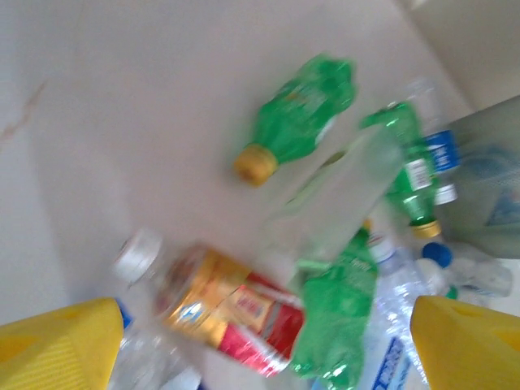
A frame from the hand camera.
Input: Would the claim that the green bottle at <293, 122> is larger than the yellow cap at <255, 164> be incorrect for the real objects?
Output: no
Input: Which would take more copies to span the length of a table: the yellow cap at <255, 164> or the green bottle at <293, 122>?
Output: the yellow cap
Input: If someone wrongly assumed the green bottle at <293, 122> and the blue cap at <434, 251> were equally far from the camera, would they overestimate or underestimate how big the blue cap at <434, 251> is compared with the green bottle at <293, 122>?
Output: underestimate
Input: Applying a synthetic depth-of-field filter focused right near the lens, which would lose less detail, the green bottle at <293, 122> or the blue cap at <434, 251>?
Output: the green bottle
Input: Which edge of the image, right or left, should be trimmed inward to remove the yellow cap at <255, 164> while keeping the blue cap at <434, 251>?
Output: left
